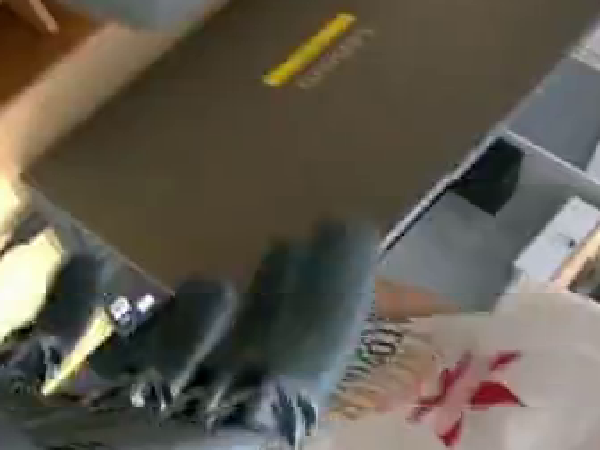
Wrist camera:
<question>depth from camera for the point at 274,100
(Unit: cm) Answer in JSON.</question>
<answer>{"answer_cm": 46.2}</answer>
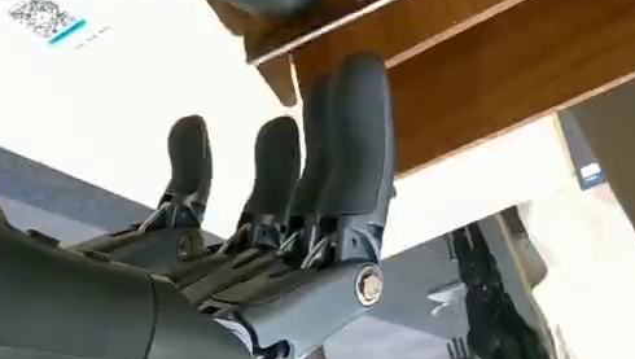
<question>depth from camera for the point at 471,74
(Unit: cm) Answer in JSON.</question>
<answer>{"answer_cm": 16.4}</answer>
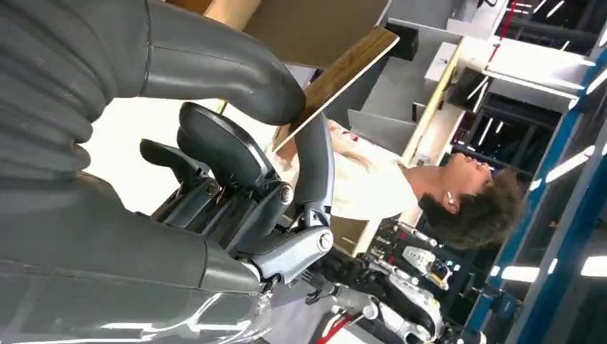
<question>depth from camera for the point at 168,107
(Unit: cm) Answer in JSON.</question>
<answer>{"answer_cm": 44.9}</answer>
